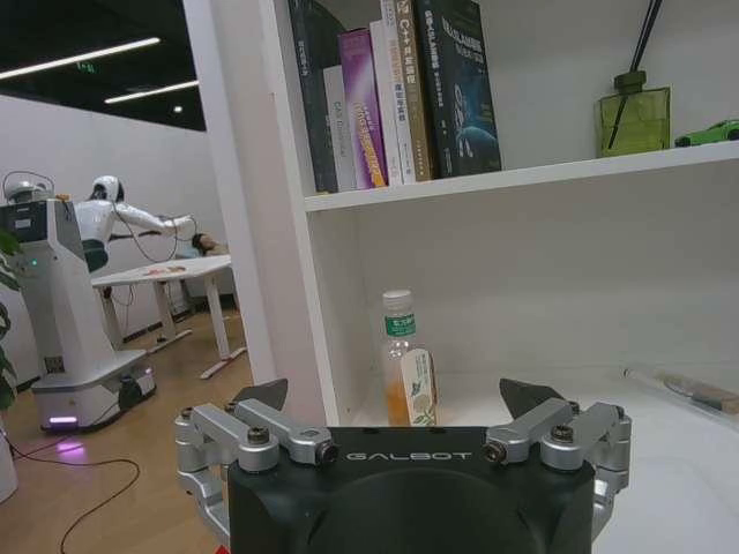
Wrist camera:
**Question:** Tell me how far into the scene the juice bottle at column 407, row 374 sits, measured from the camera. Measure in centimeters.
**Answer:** 60 centimeters

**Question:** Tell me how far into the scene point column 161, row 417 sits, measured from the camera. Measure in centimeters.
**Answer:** 261 centimeters

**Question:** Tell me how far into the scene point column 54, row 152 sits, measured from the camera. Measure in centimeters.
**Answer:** 391 centimeters

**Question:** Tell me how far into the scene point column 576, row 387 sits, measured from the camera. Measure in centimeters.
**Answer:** 71 centimeters

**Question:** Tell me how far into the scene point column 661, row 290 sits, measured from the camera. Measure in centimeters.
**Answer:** 73 centimeters

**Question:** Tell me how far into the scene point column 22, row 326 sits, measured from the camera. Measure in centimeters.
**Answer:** 324 centimeters

